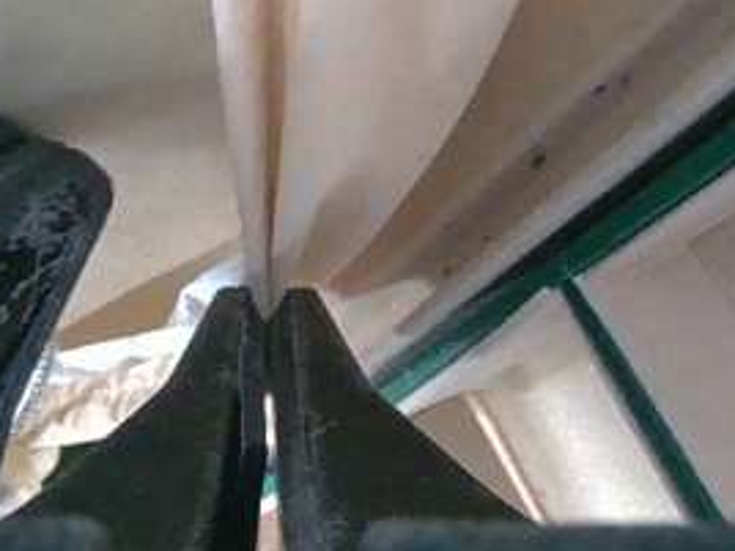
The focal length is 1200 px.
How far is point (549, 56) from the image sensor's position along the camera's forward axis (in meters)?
0.121

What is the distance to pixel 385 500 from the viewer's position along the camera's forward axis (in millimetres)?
84

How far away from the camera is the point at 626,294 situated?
129 mm

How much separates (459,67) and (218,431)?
45 mm

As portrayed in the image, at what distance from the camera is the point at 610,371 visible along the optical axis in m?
0.128

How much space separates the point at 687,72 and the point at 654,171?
0.036 feet

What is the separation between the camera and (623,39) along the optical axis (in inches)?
4.45

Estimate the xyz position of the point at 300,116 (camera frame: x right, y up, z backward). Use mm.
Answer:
(-7, 15, -111)

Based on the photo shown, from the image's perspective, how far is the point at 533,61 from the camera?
123mm

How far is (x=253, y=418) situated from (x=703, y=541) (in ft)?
0.231

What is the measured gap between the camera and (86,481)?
3.39 inches

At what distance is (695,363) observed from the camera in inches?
5.13

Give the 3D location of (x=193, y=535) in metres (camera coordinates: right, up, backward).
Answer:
(-0.011, -0.016, -0.076)

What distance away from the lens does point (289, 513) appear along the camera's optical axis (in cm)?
8.2

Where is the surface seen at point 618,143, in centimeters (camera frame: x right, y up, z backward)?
(2.4, 1.3, -11.7)
